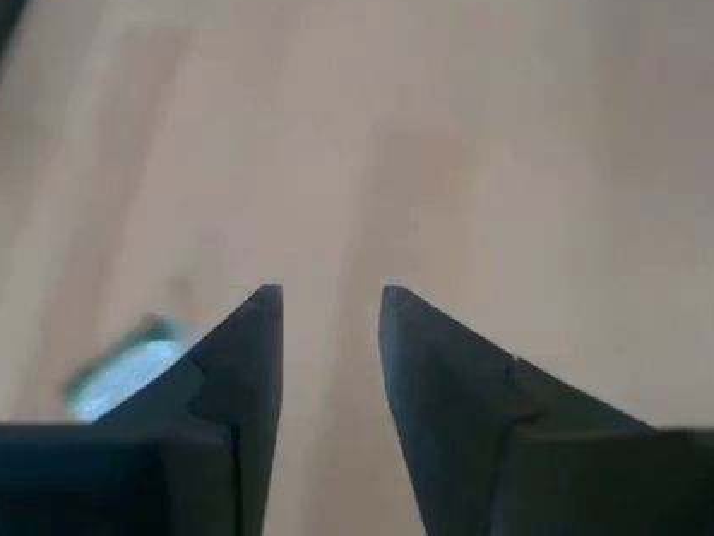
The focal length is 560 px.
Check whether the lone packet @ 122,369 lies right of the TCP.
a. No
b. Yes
a

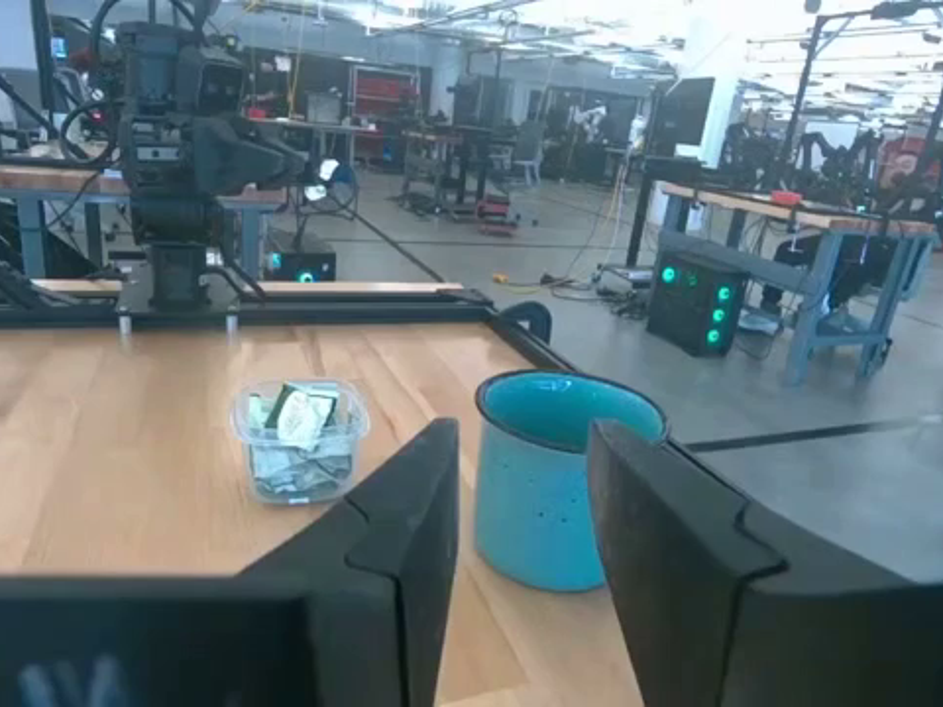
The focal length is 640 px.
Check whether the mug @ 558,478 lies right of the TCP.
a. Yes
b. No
a

